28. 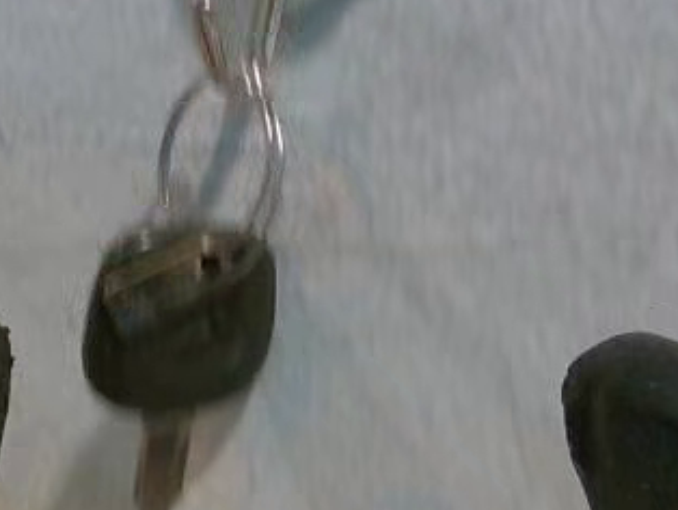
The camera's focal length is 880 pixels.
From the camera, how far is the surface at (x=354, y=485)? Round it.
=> About 6 inches.
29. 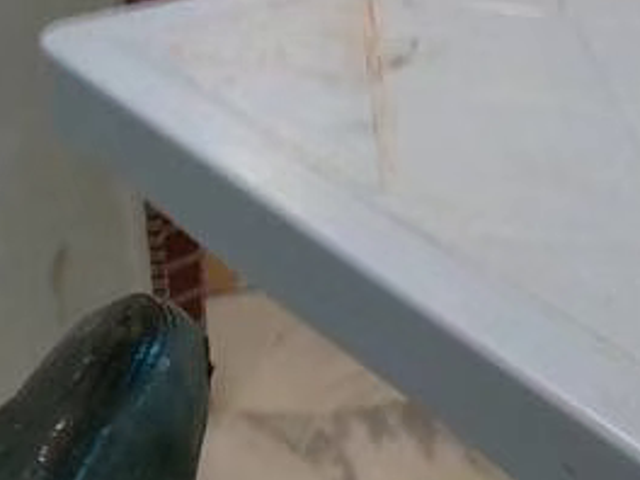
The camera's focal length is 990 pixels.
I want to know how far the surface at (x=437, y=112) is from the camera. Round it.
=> About 16 inches.
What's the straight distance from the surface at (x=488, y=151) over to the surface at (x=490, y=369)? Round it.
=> About 5 inches.
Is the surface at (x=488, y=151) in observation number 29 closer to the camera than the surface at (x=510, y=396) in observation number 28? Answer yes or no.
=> No.
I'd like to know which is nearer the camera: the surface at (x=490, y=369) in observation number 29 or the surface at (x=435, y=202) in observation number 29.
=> The surface at (x=490, y=369) in observation number 29.
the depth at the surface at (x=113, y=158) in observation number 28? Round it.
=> About 6 inches.
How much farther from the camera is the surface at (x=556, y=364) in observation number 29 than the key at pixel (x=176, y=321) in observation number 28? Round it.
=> 6 inches.
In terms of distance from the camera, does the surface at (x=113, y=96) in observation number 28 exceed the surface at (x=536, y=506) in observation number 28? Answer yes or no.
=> Yes.
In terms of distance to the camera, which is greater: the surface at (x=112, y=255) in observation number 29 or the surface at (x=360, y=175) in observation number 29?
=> The surface at (x=112, y=255) in observation number 29.
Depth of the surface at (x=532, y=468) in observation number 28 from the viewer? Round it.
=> About 5 inches.
